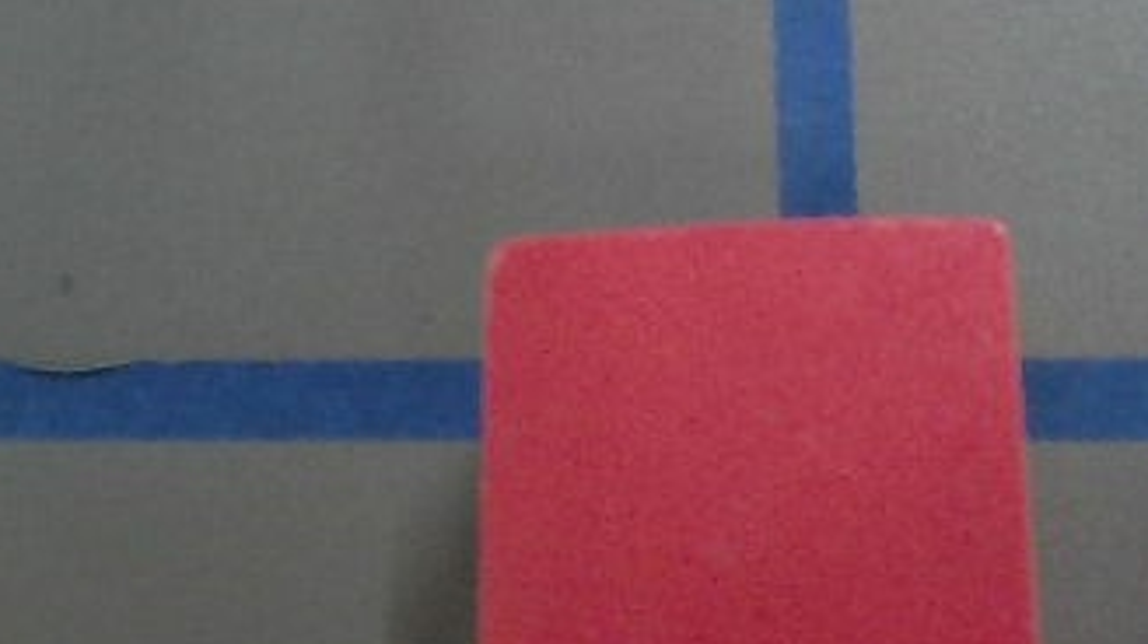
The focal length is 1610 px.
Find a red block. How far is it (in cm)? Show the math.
Position in the image: (754, 523)
Opposite edges: (484, 513), (1023, 491)
Size in pixels = √((1023 − 484)² + (513 − 491)²) = 539 px
Physical size ≈ 4.9 cm
Distance = focal length × physical size / size in pixels = 1610 × 4.9 / 539 = 14.6 cm
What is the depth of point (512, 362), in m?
0.15
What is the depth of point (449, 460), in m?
0.20
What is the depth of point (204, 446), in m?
0.20
